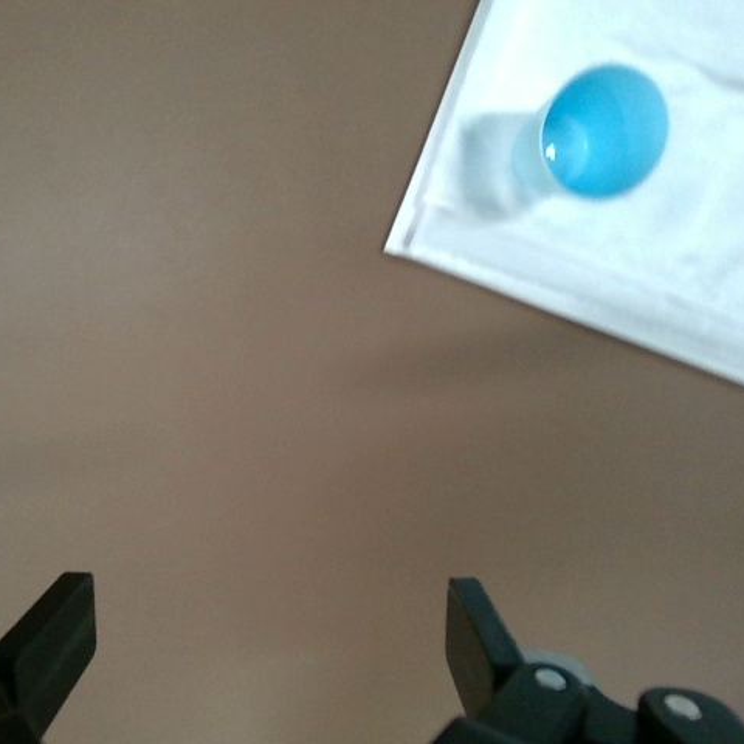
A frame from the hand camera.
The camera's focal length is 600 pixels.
In its own frame, the gripper should go toward the blue cup by 208 millimeters right and 205 millimeters up.
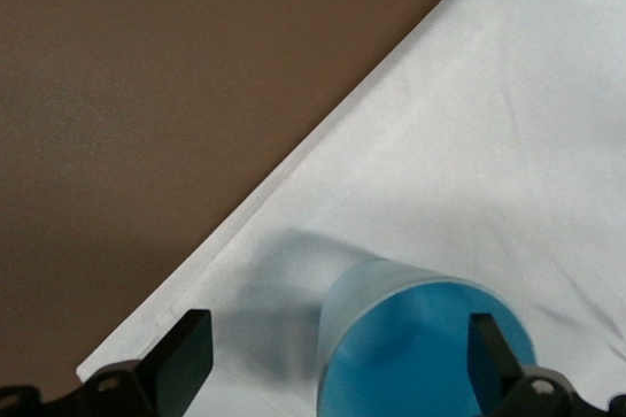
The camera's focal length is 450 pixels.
In its own frame, the gripper should go toward the cup by 22 millimeters right and 32 millimeters down.
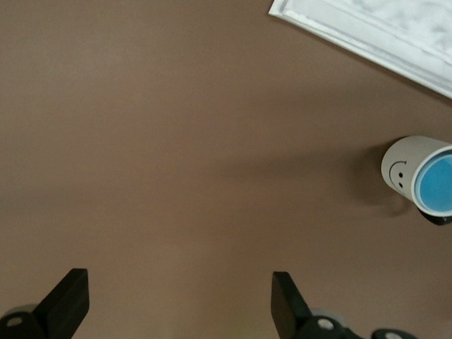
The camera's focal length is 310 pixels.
In its own frame, the gripper should go toward the cup by 287 millimeters right and 47 millimeters up.
